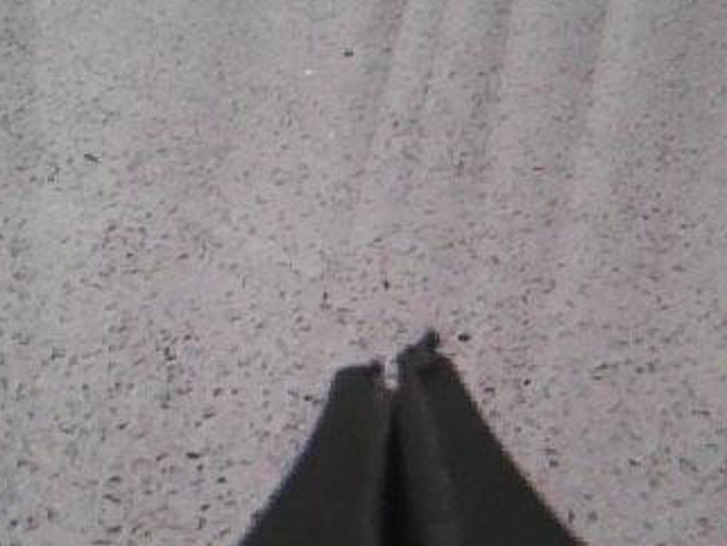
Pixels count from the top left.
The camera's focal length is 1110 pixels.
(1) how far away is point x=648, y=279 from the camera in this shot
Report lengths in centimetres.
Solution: 29.4 cm
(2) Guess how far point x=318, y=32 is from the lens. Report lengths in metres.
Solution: 0.426 m
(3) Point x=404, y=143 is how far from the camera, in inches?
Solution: 13.8 in
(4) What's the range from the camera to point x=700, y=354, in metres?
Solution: 0.269 m
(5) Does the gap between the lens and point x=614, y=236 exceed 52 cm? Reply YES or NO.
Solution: NO
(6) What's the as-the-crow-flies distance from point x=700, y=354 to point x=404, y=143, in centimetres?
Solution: 12.2 cm
